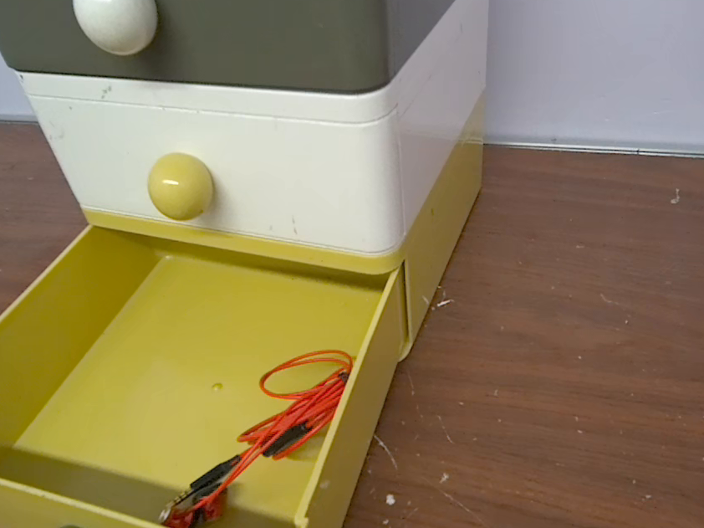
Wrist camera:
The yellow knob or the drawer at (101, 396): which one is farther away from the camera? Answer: drawer
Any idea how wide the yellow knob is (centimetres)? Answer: 2.9
